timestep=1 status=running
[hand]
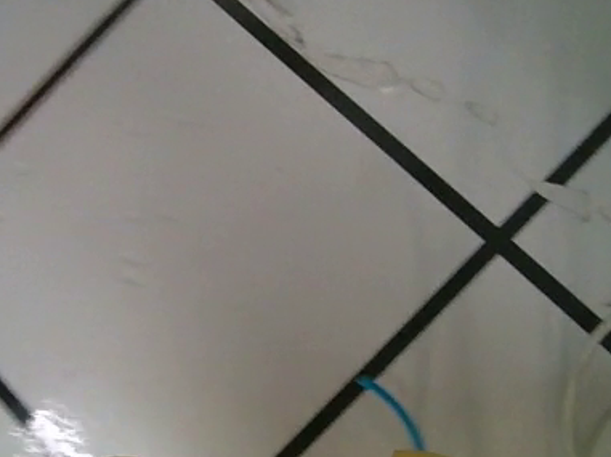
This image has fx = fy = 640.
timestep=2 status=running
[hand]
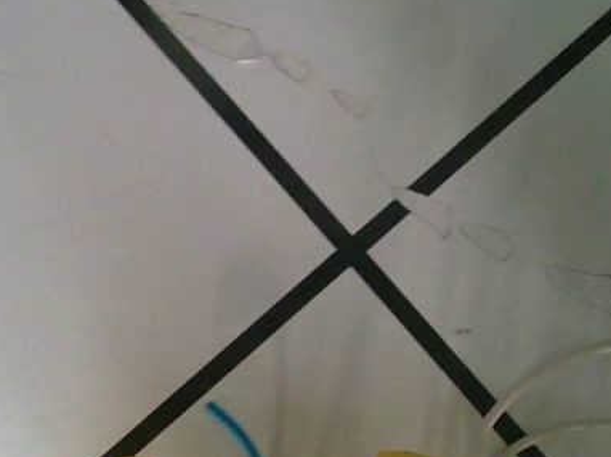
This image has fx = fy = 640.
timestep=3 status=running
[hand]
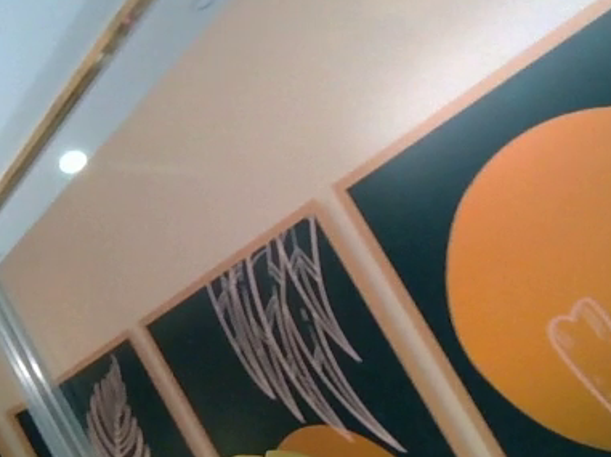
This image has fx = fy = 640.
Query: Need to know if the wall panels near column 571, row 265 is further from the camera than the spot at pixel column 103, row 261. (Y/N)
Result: N
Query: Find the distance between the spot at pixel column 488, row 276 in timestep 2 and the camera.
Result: 12.1 centimeters
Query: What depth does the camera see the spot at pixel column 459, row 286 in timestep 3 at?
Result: 53.8 centimeters
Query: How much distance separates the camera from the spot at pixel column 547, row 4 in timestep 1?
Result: 14.3 centimeters
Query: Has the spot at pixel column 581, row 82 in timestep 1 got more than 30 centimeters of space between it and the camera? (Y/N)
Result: N
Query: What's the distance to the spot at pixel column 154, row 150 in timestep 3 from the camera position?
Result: 69.2 centimeters
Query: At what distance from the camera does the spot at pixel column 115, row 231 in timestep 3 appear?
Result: 76.2 centimeters
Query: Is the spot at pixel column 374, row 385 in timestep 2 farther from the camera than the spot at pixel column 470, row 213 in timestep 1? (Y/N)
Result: N
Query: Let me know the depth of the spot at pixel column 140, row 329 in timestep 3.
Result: 78.4 centimeters
